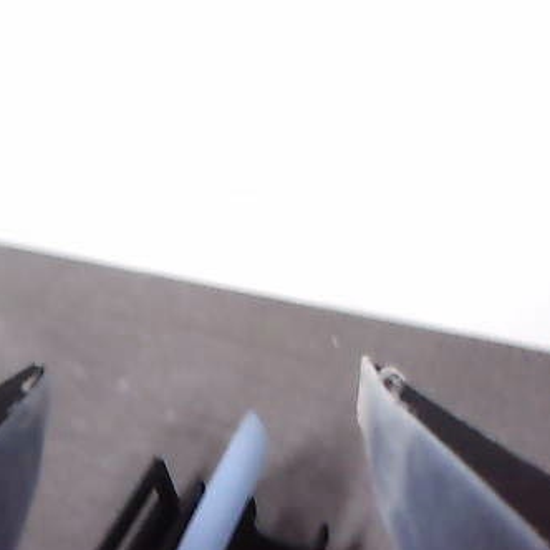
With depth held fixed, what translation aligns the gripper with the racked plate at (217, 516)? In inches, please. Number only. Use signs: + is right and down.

[0.1, 12.2]

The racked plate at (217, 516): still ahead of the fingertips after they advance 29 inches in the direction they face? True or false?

False

